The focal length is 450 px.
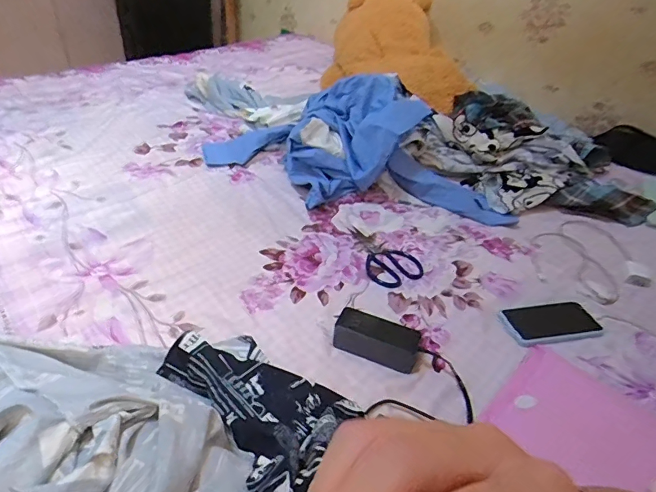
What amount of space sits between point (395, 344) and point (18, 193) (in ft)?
2.87

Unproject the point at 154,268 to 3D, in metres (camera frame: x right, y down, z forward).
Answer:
(-0.327, 0.042, 0.817)

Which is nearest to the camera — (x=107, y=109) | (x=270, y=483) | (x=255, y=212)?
(x=270, y=483)

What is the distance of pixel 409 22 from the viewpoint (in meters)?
1.37

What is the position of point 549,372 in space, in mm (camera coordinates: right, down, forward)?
(327, 187, 695)

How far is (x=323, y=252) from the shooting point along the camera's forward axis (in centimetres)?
89.7

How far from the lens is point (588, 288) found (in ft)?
2.97

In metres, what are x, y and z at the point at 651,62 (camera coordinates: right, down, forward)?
(0.816, -0.466, 1.207)

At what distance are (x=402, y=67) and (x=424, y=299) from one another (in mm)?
785

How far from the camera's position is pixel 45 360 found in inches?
20.81

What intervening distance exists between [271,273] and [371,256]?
0.21 m

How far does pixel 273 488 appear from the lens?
0.37m

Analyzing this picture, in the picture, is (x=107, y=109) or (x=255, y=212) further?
(x=107, y=109)

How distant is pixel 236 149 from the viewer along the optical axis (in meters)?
1.13

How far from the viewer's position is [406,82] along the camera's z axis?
1.30 m

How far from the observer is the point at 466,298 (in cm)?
83.7

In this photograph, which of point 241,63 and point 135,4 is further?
point 135,4

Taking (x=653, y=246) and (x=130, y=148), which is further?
(x=130, y=148)

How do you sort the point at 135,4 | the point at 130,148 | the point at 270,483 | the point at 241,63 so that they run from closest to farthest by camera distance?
the point at 270,483 < the point at 130,148 < the point at 241,63 < the point at 135,4

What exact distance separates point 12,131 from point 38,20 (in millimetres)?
1226

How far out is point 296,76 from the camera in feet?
5.67

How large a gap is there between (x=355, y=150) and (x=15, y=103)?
102.9cm

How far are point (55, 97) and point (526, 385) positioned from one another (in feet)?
4.91
